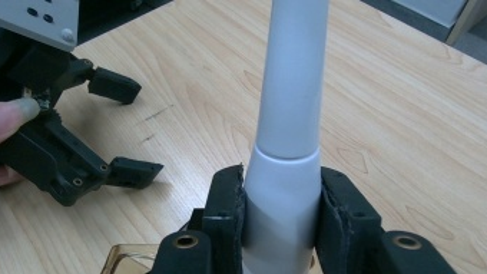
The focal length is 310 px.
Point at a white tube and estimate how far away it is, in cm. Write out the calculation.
Position in the image: (282, 174)
Edges: (248, 170), (318, 173)
Apparent size = sqrt((318 - 248)**2 + (173 - 170)**2) = 70 px
Actual size ~ 1.9 cm
Distance = focal length * actual size / apparent size = 310 * 1.9 / 70 = 8.4 cm
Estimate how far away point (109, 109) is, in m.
0.29
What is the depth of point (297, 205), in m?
0.09
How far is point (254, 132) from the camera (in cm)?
27.1
